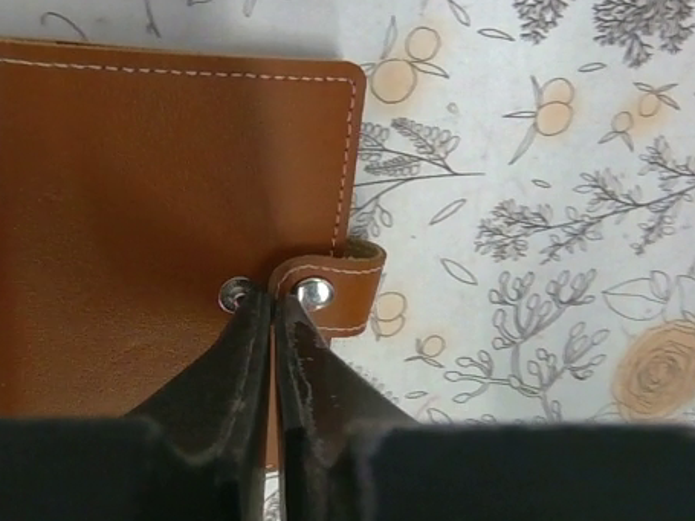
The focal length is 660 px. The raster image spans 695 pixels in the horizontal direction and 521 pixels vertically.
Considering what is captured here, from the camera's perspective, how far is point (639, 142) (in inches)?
7.56

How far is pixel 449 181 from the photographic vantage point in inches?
6.86

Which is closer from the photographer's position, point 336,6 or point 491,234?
point 336,6

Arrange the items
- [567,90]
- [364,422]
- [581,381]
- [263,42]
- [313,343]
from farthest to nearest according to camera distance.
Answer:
1. [581,381]
2. [567,90]
3. [263,42]
4. [313,343]
5. [364,422]

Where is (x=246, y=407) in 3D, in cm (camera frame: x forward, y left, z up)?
(8.8, 1.4, -1.9)

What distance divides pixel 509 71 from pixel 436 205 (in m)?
0.038

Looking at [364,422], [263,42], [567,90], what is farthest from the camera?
[567,90]

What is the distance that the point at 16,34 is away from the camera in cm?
12.4

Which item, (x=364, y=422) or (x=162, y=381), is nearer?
(x=364, y=422)

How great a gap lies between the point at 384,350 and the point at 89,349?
8.0cm

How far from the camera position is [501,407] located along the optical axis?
21.2 cm

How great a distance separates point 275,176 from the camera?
144mm

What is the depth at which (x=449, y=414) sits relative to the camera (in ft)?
0.674

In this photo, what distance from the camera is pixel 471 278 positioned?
18.9 centimetres

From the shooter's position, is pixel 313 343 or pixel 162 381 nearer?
pixel 313 343

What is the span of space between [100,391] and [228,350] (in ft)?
0.192

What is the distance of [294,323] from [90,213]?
0.163 feet

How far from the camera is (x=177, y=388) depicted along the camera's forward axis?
9.0 centimetres

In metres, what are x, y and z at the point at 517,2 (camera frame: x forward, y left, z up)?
(0.162, -0.041, 0.063)

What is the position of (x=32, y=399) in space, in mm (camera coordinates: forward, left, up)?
(147, 73, -32)

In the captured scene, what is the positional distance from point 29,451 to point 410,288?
0.154 m

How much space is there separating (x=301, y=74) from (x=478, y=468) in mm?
116

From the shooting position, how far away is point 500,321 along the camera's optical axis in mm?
198
